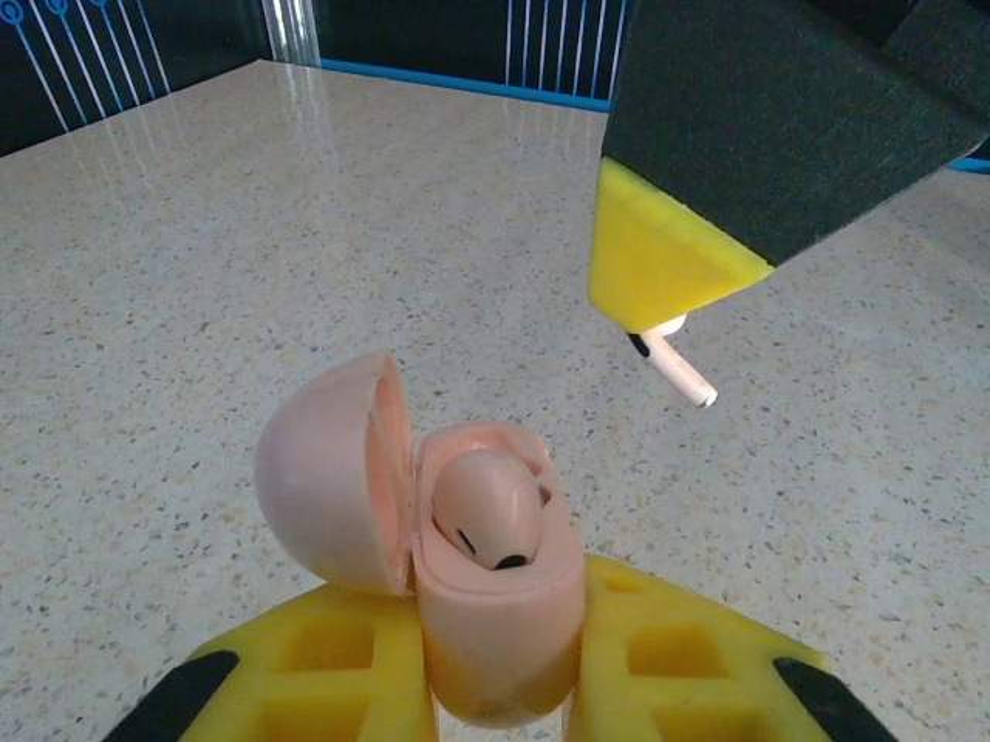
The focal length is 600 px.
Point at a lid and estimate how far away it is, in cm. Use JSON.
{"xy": [334, 449], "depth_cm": 6.3}
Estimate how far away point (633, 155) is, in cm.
10.2
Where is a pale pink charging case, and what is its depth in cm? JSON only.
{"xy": [342, 479], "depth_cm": 6.1}
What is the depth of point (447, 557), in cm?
6.7
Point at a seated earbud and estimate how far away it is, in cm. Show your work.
Pixel: (486, 490)
Edge pixels: (488, 449), (488, 568)
Size in pixels = 568 - 449 = 119 px
Real size ~ 1.4 cm
Distance = focal length * real size / size in pixels = 600 * 1.4 / 119 = 7.1 cm
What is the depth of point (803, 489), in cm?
23.1
